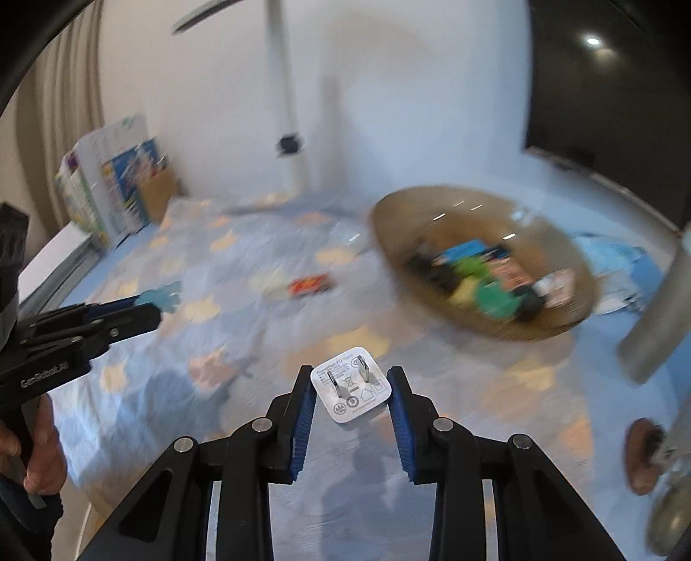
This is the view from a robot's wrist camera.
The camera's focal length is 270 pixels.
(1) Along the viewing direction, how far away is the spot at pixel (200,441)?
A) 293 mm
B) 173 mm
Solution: B
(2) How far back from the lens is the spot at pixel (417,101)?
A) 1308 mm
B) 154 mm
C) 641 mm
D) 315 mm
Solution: D
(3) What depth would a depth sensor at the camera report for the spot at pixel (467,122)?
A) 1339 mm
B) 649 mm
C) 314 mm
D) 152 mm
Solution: C
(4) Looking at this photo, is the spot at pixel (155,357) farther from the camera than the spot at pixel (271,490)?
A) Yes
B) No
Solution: A
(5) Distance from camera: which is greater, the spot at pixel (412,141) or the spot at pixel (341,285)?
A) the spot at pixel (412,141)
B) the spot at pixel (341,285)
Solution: A
